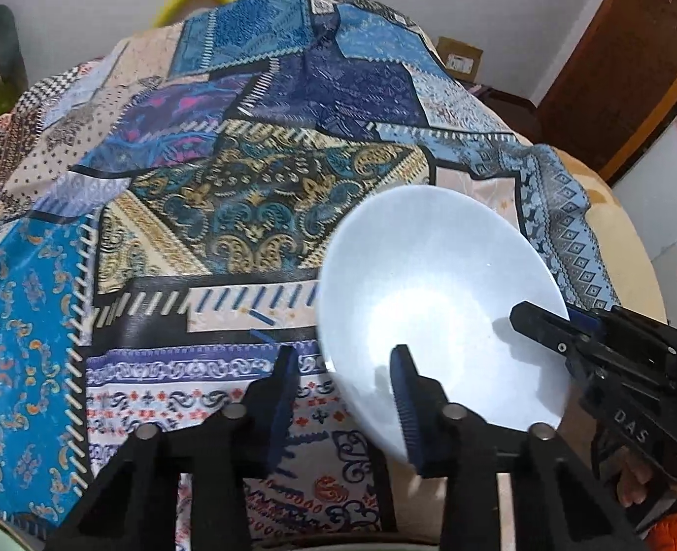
| lens-to-spot at column 542, row 109 distance | 154.3 centimeters |
| the spot at column 465, row 315 depth | 16.7 centimeters |
| depth excess of the spot at column 289, row 183 over the spot at column 440, row 512 | 7.3 centimeters |
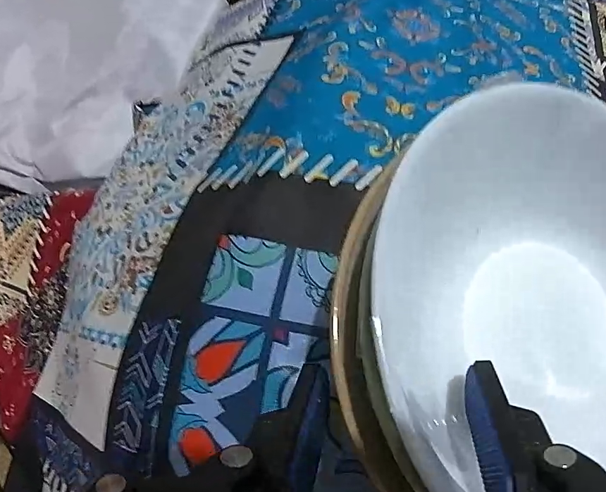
| lens-to-spot at column 273, row 96 distance | 20.7 centimeters |
| the spot at column 328, row 290 depth | 14.8 centimeters |
| depth excess of the spot at column 290, row 110 over the spot at column 169, row 464 | 5.5 centimeters |
